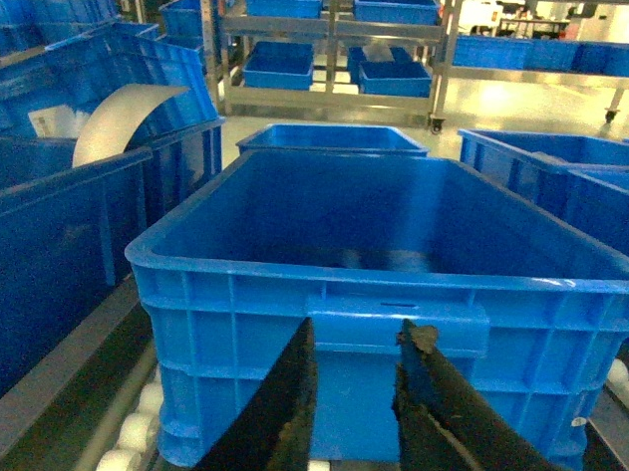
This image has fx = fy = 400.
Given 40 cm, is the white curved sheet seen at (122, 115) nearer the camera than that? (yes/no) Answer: No.
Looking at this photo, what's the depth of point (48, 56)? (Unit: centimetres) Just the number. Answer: 59.4
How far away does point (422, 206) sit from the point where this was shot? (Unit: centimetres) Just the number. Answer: 62.8
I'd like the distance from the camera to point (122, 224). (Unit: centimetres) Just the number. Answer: 53.7
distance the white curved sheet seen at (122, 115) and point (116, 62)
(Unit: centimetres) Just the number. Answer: 12.0
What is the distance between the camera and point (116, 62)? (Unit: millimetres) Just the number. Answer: 621
